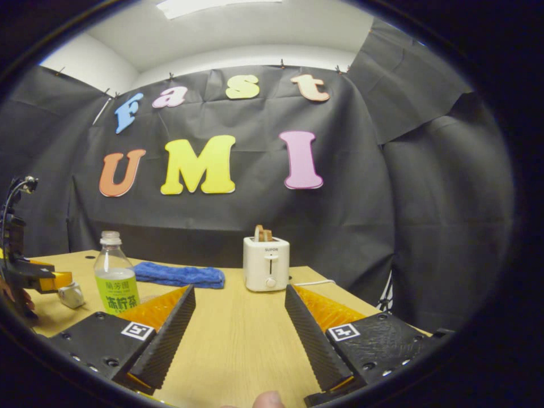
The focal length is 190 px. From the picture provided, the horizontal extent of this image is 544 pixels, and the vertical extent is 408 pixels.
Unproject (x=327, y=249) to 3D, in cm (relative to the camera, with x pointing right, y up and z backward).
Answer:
(24.6, -21.8, -74.0)

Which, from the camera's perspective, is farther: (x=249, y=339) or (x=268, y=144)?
(x=268, y=144)

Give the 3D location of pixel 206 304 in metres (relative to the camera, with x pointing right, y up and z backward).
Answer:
(-0.157, -0.295, -0.379)

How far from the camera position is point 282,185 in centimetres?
77.5

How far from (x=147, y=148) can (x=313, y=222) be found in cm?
97.4

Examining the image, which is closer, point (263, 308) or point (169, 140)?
point (263, 308)

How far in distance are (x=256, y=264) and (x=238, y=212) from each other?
1.061 feet

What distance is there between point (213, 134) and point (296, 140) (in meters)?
0.414

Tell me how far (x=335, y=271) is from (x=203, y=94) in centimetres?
132.7

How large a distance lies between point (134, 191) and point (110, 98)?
1.454 metres

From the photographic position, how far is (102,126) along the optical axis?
2.842ft

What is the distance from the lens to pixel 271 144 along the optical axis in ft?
2.678

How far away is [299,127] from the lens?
82.6cm

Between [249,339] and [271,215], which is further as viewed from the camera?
[271,215]

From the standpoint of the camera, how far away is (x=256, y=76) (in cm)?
94.7

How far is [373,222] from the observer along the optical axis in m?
0.704

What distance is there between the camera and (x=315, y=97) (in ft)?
2.868

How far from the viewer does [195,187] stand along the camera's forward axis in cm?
75.5

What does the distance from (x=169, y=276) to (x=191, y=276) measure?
76 mm

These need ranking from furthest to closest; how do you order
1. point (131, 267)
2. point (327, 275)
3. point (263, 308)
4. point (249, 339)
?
point (327, 275) → point (263, 308) → point (249, 339) → point (131, 267)

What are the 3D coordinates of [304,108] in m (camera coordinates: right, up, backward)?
(0.198, 0.584, -0.858)

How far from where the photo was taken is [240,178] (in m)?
0.781

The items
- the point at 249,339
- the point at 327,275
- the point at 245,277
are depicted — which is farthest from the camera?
the point at 327,275
